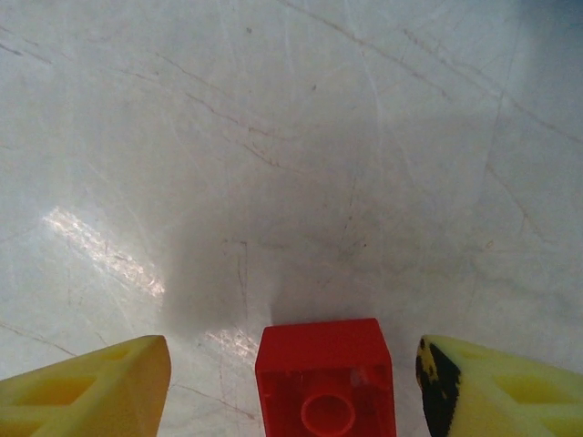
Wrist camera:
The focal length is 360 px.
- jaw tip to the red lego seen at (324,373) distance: 1.2 centimeters.
